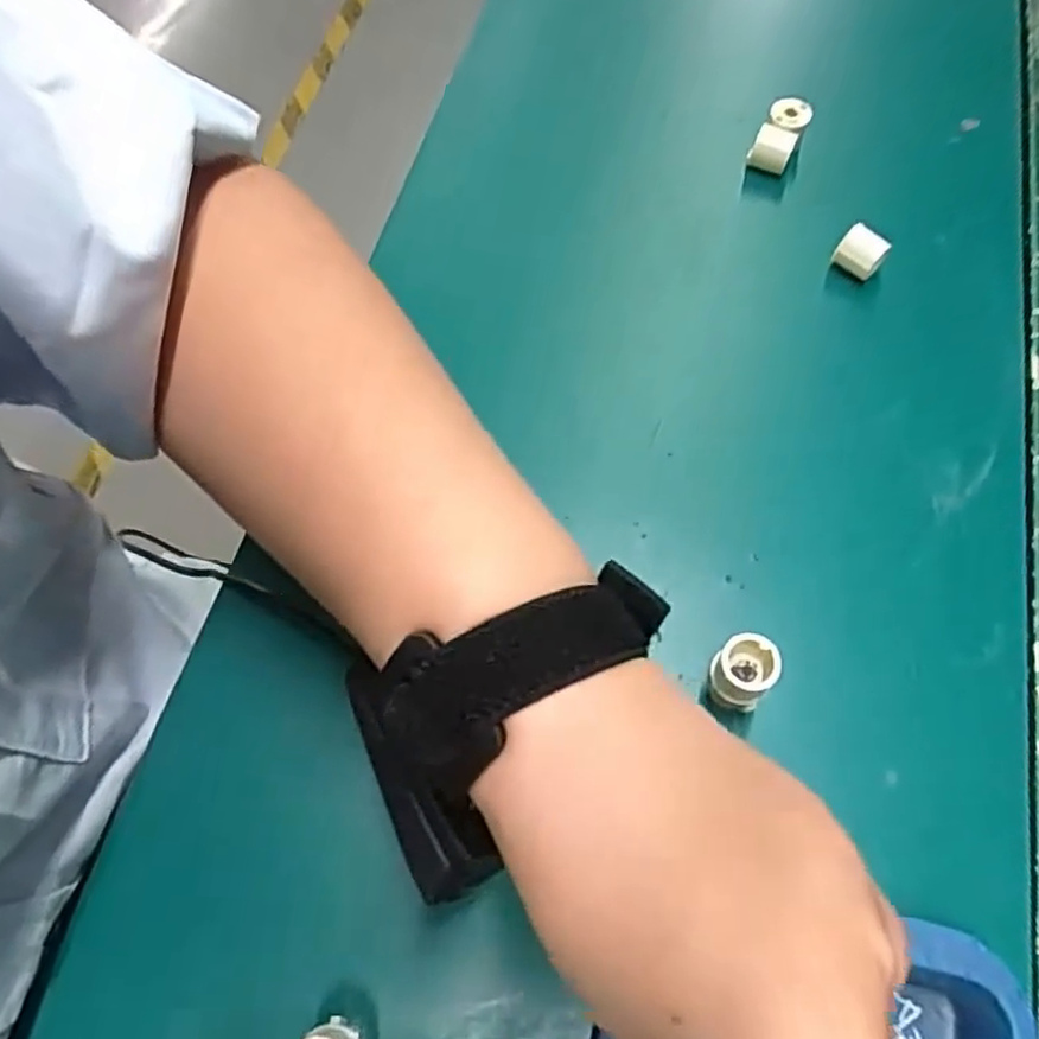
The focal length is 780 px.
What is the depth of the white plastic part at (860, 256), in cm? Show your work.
Endpoints: (874, 231), (845, 273)
Actual size ≈ 2.3 cm
Size in pixels = √((874 - 845)² + (273 - 231)²) = 51 px
Depth = focal length × actual size / size in pixels = 780 × 2.3 / 51 = 35.2 cm
